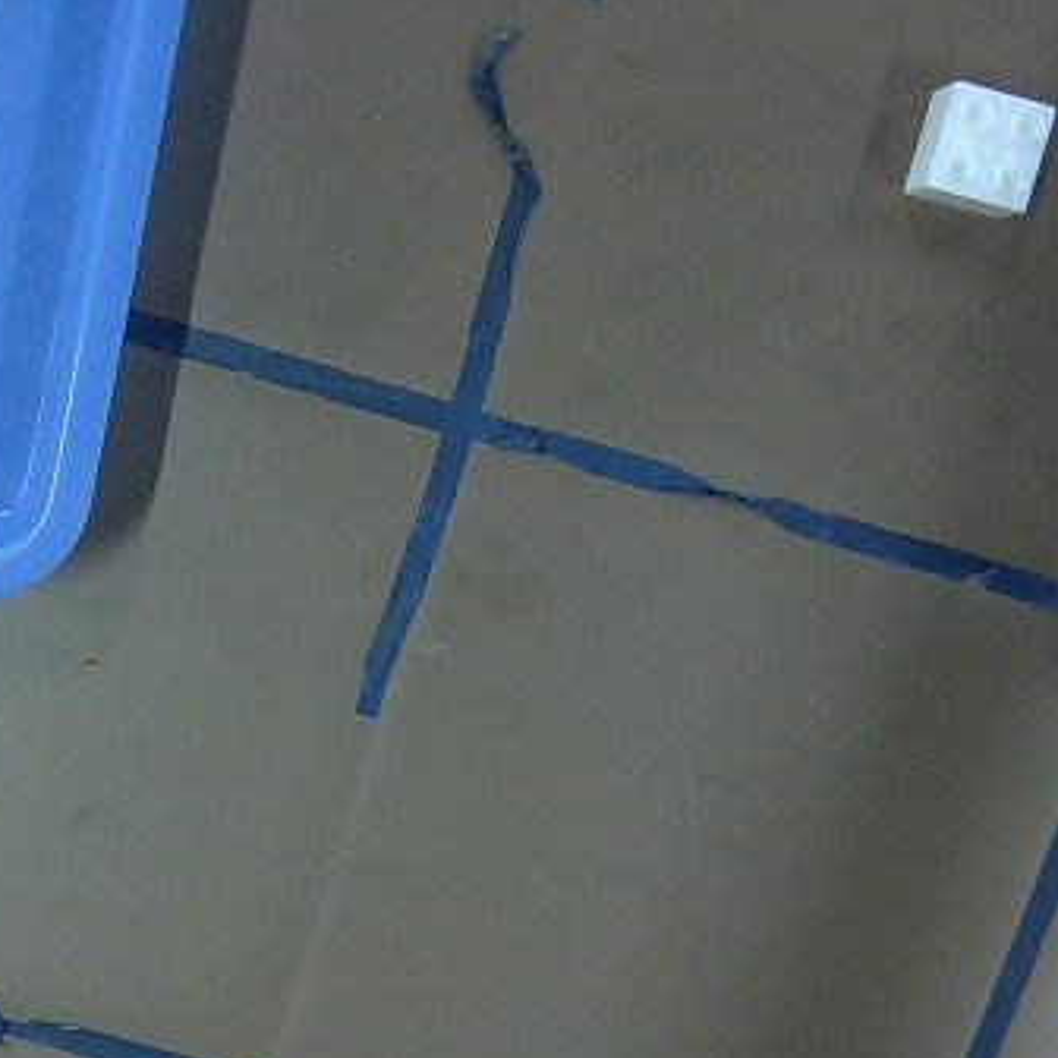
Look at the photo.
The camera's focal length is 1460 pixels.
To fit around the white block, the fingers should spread four centimetres.
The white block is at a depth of forty-three centimetres.
